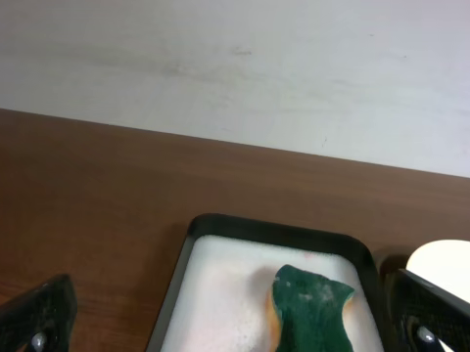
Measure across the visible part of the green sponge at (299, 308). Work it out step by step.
Real size ≈ 6.1 cm
Edge pixels: (267, 308), (342, 308)
Size in pixels = 342 - 267 = 75 px
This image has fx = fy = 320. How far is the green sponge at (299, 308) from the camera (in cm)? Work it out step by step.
Distance from the camera = focal length * real size / size in pixels = 320 * 6.1 / 75 = 26.0 cm
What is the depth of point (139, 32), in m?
0.531
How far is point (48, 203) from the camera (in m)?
0.381
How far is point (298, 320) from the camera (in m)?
0.245
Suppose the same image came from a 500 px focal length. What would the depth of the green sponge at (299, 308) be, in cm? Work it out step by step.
Distance from the camera = focal length * real size / size in pixels = 500 * 6.1 / 75 = 40.7 cm
